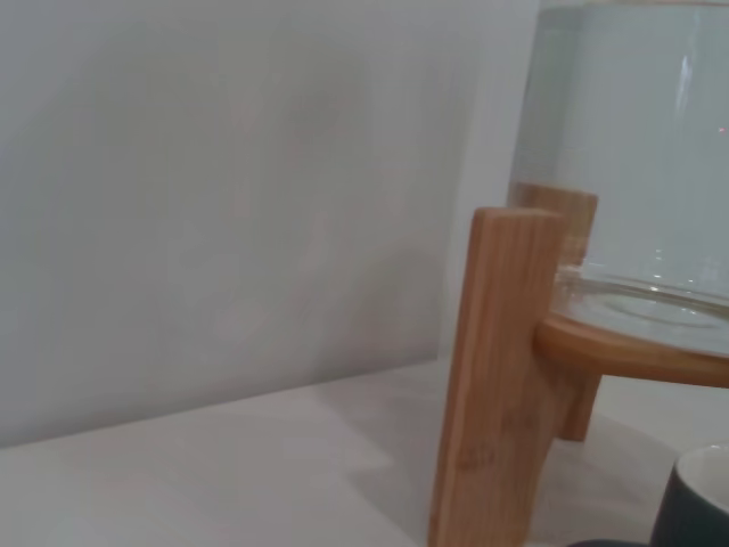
(1) How far into the scene is the spot at (78, 519), counting from the camera in millimeters? Digits only.
Solution: 282
(2) What's the distance to the spot at (489, 174) from the camera position in millimeters? Digits only.
Solution: 500
(3) What is the Euclidean distance between the spot at (262, 422) and the spot at (399, 38) in millimeters? Digits only.
Solution: 235
(4) So how far away from us is the spot at (145, 236) in this picture in millimeters? Digits only.
Solution: 347
(5) Roughly how far is the spot at (145, 236) from the spot at (147, 368) in the actual scene in millimeters? Digits only.
Solution: 73
(6) How far apart, point to point, are the spot at (220, 189) and the spot at (78, 519) in millimeters? Digits only.
Solution: 171
(7) From where this photo was taken, how far away is the spot at (220, 189) in millimeters? Digits only.
Solution: 365
(8) Where along the depth axis is the spot at (147, 368), counting from the camera in millimeters? Digits only.
Solution: 371
